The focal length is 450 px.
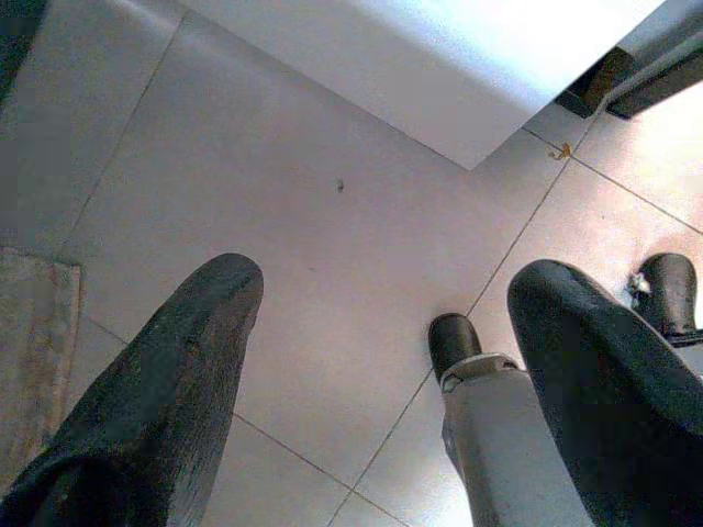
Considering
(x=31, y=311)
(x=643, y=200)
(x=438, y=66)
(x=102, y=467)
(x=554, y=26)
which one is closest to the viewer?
(x=102, y=467)

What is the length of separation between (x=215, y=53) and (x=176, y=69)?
0.218ft

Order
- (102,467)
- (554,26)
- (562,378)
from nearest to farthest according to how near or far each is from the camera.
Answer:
(102,467)
(562,378)
(554,26)

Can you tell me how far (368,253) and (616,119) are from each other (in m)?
0.380

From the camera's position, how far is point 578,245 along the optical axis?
0.610 meters

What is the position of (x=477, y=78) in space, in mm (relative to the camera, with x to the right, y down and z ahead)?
(90, -136, 329)

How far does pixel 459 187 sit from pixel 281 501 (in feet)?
1.724

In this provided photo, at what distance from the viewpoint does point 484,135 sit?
0.422 meters

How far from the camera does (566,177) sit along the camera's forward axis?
0.608 m

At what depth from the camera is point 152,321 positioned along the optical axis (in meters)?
0.074

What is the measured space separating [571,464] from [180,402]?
0.070 m

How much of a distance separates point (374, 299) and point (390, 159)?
0.197 metres

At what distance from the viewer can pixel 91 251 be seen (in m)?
0.690

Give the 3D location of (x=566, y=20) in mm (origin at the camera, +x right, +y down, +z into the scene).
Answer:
(103, -118, 217)

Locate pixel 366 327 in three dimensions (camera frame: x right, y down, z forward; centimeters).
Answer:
(1.6, 9.3, 63.8)

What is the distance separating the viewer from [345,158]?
631 millimetres

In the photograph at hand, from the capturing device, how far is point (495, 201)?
0.616m

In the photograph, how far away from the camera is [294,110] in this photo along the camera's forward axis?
63.9 cm

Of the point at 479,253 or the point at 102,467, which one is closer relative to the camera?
the point at 102,467

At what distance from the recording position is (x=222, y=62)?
0.654 meters

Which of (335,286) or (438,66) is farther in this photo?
(335,286)

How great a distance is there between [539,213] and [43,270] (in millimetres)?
742

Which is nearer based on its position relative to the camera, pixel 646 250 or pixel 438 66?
pixel 438 66
